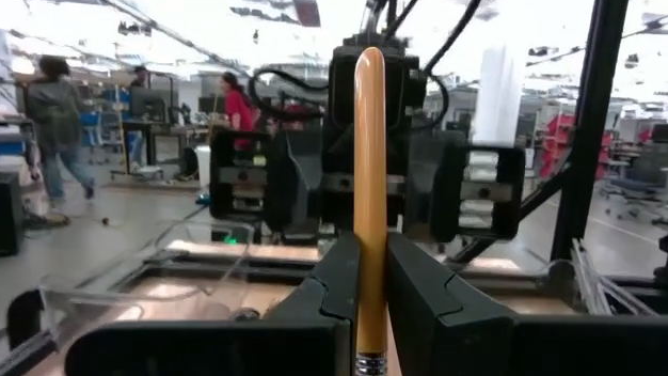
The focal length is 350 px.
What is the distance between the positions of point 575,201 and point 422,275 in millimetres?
627

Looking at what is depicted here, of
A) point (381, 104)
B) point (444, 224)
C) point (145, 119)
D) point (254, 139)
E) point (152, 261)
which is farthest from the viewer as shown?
point (145, 119)

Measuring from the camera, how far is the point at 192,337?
0.035 m

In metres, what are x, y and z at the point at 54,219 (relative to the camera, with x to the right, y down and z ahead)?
(-2.714, 0.307, 3.362)

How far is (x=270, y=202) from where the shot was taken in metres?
0.200

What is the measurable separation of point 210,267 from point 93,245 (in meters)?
3.019

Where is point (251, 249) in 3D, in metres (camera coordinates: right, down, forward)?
(-0.175, 0.130, 0.733)

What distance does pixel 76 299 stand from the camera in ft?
1.301

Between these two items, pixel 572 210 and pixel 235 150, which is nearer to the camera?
pixel 235 150

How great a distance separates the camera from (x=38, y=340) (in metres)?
0.406

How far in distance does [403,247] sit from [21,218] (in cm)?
385.0

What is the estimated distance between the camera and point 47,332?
42.0 cm

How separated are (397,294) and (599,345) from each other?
2.14 inches

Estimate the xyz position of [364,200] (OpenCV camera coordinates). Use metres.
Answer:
(0.009, 0.004, 0.102)

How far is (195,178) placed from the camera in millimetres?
5145

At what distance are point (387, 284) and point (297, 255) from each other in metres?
0.629

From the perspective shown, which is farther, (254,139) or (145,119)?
(145,119)

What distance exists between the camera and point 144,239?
10.365 feet

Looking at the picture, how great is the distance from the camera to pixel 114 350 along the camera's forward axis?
0.035m

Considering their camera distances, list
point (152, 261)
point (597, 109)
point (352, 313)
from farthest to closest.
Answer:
point (152, 261)
point (597, 109)
point (352, 313)

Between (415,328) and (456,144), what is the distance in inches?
5.49

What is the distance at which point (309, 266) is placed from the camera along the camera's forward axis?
66.0 cm

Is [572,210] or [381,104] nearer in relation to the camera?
[381,104]
